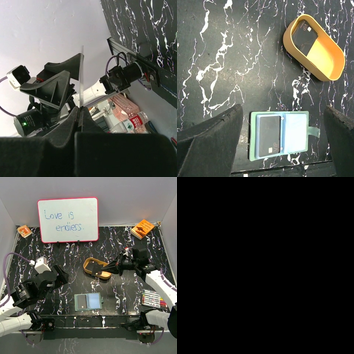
Question: Would you say the card holder at (279,134) is left or right of the gripper? Reply in plain English.
Answer: left

Question: Camera-to-card holder at (279,134) range in centimeters? Reply in plain English.
Answer: Roughly 36.7 cm.

